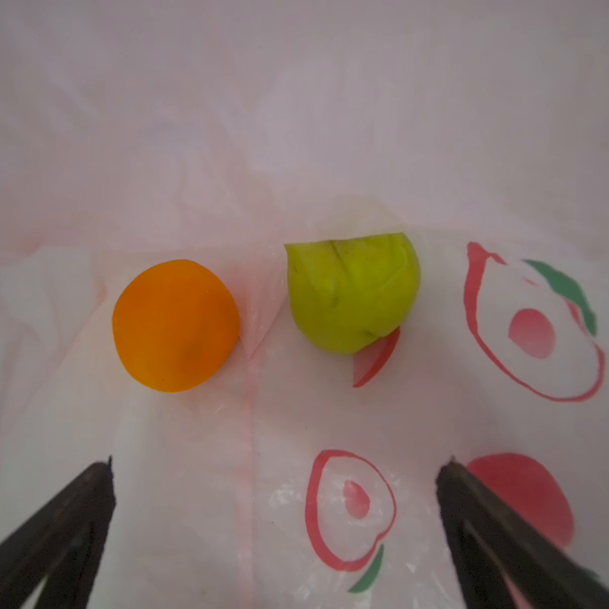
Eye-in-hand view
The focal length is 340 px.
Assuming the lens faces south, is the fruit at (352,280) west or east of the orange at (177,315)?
West.
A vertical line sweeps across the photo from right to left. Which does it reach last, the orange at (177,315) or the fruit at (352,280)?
The orange.
